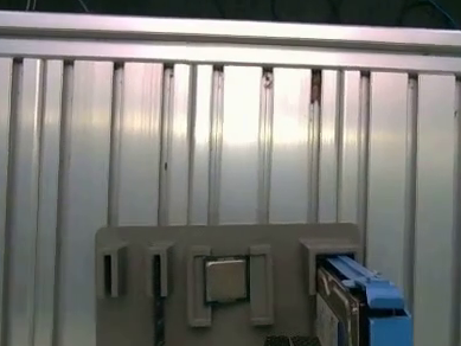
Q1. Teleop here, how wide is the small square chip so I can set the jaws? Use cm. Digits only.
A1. 3.2

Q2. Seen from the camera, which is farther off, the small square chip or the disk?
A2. small square chip

